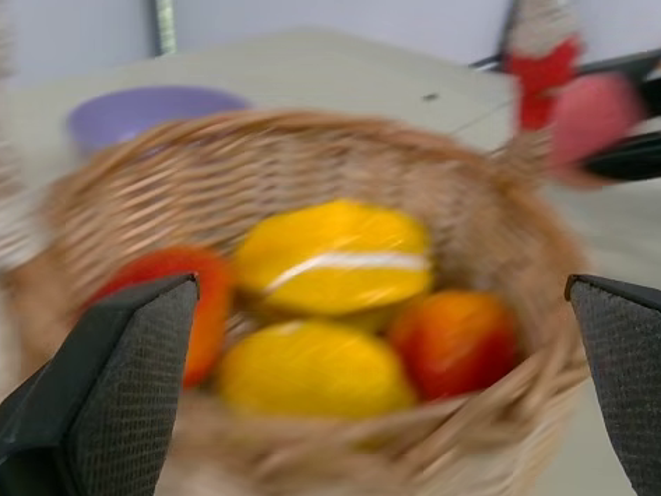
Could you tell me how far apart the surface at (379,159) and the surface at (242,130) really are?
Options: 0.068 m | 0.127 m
0.068 m
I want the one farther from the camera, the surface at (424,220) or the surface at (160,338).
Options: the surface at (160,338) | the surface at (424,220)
the surface at (424,220)
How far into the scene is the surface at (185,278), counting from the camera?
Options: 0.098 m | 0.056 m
0.098 m
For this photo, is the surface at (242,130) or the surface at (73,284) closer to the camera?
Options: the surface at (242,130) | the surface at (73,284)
the surface at (73,284)
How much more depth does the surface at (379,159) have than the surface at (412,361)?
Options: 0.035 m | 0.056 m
0.056 m
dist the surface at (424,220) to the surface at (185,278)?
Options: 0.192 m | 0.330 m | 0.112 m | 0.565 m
0.192 m
